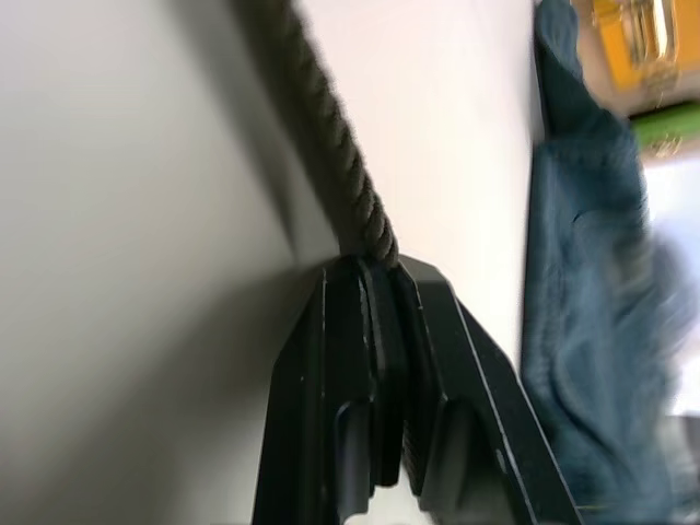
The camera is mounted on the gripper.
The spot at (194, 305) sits 70 mm from the camera.
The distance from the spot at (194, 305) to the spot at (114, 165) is 24 mm.
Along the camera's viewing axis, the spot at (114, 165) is 63 mm out.
